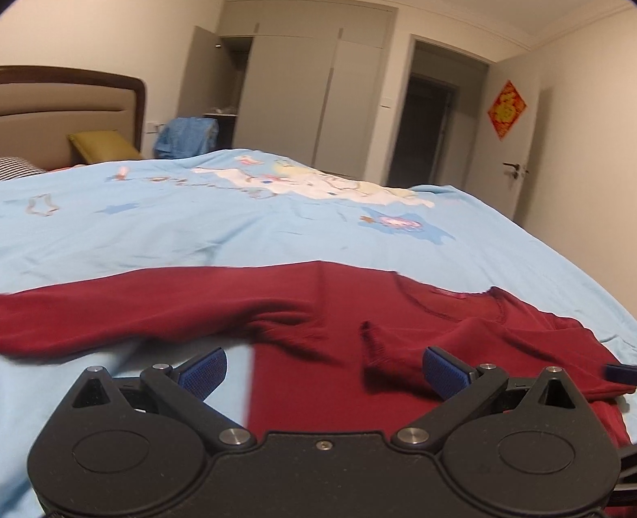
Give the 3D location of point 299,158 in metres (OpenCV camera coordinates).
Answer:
(-0.180, -0.930, 2.721)

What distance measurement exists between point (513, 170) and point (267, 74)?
7.474ft

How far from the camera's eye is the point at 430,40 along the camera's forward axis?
2177 mm

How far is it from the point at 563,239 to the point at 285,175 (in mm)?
1897

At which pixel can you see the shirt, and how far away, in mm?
[321,303], 310 mm

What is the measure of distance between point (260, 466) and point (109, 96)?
2049 millimetres

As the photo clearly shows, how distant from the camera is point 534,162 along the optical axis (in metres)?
2.04

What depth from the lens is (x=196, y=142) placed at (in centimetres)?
224.8

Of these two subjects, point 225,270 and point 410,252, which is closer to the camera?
point 225,270

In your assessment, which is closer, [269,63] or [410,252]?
[410,252]

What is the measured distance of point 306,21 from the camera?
2245 millimetres

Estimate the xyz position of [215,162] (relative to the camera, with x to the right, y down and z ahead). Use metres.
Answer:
(-0.450, -0.422, 1.231)

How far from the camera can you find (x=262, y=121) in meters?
2.63

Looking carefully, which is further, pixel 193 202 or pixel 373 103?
pixel 373 103

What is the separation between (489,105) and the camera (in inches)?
86.36

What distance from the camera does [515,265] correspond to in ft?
1.94

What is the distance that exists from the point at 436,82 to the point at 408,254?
3.81 m

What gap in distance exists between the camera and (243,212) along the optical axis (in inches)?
24.37
